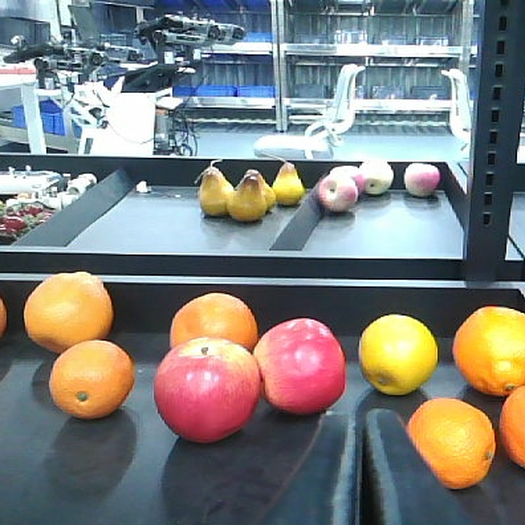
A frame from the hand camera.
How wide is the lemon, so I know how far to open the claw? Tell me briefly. Somewhere near 3.1 inches.
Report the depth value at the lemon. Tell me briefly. 25.8 inches or so.
